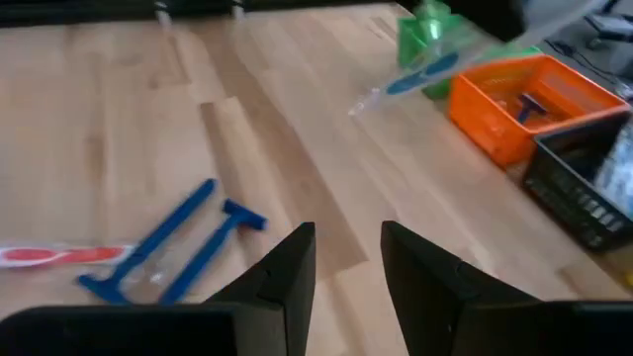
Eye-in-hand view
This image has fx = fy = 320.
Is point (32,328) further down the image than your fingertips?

yes

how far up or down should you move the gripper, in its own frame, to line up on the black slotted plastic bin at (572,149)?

down by 3.1 cm

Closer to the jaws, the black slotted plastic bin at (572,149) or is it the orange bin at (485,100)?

orange bin

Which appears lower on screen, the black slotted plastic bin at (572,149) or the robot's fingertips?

the robot's fingertips

